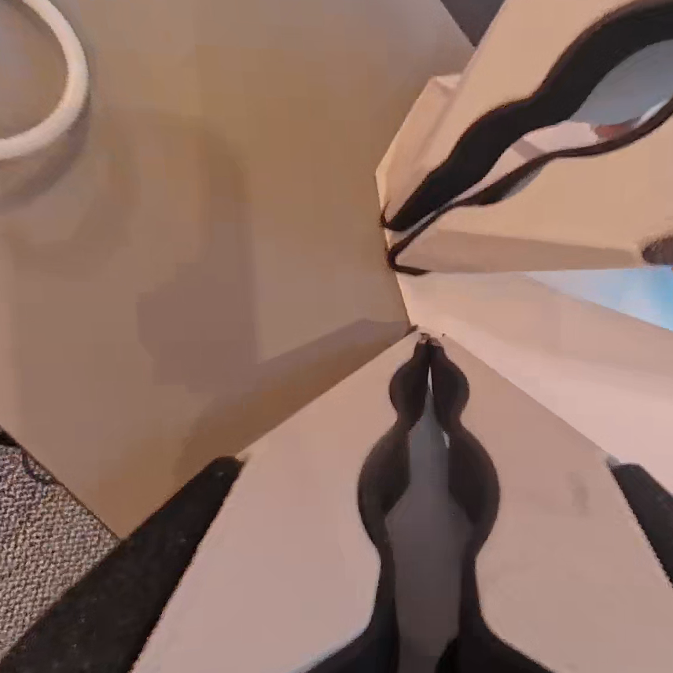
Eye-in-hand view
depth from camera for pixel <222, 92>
0.163 m.
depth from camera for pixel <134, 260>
0.151 m.
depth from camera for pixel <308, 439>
0.102 m.
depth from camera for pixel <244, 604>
0.074 m.
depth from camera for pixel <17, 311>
0.144 m.
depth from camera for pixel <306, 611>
0.072 m.
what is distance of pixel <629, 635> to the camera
0.063 m.
